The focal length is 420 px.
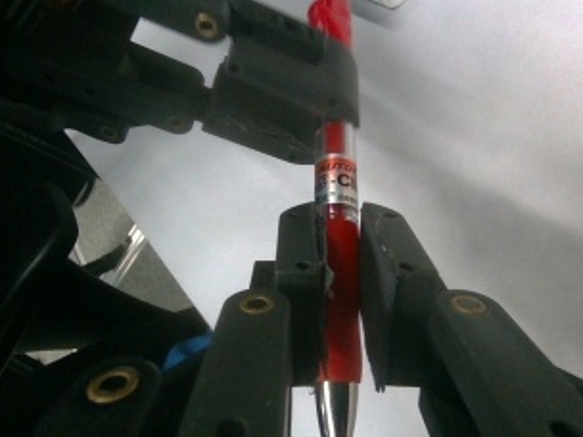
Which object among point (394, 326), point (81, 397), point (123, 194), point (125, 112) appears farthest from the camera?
point (123, 194)

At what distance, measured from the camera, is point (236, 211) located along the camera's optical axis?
24.5 cm

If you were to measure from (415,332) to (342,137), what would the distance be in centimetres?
5.0

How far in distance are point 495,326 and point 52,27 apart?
0.409 feet

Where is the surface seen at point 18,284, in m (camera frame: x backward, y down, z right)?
(-0.287, 0.045, -0.187)

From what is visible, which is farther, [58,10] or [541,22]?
[541,22]

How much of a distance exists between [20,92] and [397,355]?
0.389 feet

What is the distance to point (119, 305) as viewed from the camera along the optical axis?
1.331ft

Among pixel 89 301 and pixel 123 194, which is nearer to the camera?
pixel 123 194

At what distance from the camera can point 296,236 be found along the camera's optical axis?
8.7cm

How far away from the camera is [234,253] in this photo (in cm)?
23.8

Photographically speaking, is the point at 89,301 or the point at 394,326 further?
the point at 89,301

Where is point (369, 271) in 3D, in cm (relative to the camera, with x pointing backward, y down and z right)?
(-8.6, 1.1, 1.6)

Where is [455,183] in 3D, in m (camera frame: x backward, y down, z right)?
(-0.176, -0.015, 0.070)

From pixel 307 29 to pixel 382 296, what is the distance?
0.236 feet

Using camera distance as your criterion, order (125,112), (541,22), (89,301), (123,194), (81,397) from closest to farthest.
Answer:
(81,397)
(125,112)
(541,22)
(123,194)
(89,301)

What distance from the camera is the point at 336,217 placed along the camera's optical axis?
0.090m

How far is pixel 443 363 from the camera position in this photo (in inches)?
2.41

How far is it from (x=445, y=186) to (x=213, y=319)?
0.467 ft

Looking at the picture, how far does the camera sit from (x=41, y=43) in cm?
10.8

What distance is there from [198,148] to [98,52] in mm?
167

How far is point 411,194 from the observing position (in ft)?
0.611

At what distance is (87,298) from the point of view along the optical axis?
374 mm
